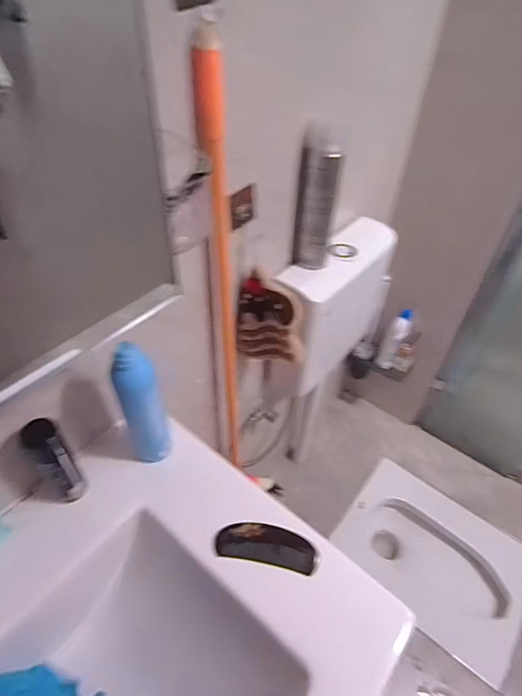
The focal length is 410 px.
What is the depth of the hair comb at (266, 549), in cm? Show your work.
Edge pixels: (216, 534), (317, 556)
Actual size ≈ 14.2 cm
Size in the image = sqrt((317 - 216)^2 + (556 - 534)^2) = 103 px
Depth = focal length * actual size / size in the image = 410 * 14.2 / 103 = 56.5 cm
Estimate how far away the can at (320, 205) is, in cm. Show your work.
Edge pixels: (326, 126), (307, 268)
Actual size ≈ 28.8 cm
Size in the image = sqrt((326 - 307)^2 + (268 - 126)^2) = 143 px
Depth = focal length * actual size / size in the image = 410 * 28.8 / 143 = 82.6 cm
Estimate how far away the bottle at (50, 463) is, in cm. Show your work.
Edge pixels: (28, 422), (84, 493)
Actual size ≈ 12.5 cm
Size in the image = sqrt((84 - 28)^2 + (493 - 422)^2) = 90 px
Depth = focal length * actual size / size in the image = 410 * 12.5 / 90 = 56.9 cm
